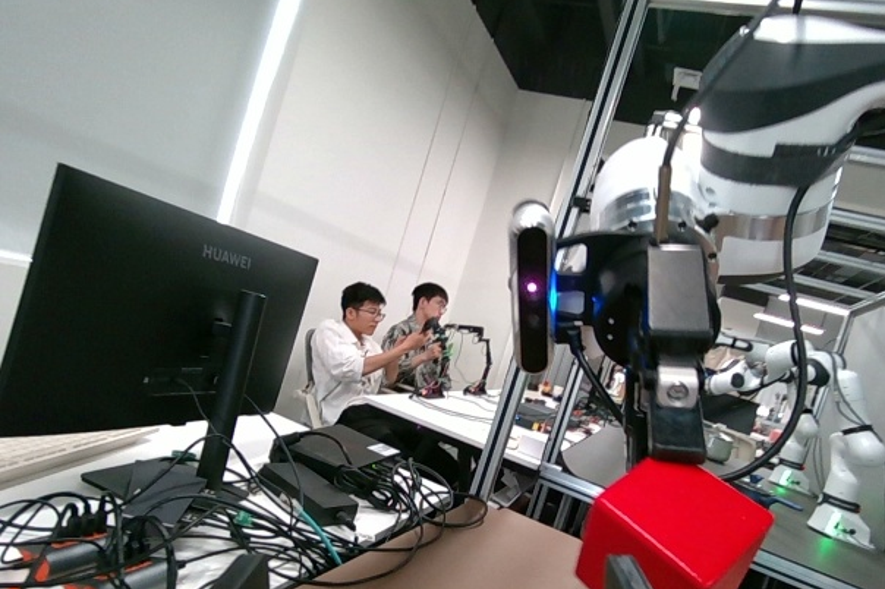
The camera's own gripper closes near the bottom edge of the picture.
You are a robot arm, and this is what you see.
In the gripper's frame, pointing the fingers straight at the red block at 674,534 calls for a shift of 98 millimetres right and 25 millimetres down.
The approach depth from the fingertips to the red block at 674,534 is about 81 millimetres.
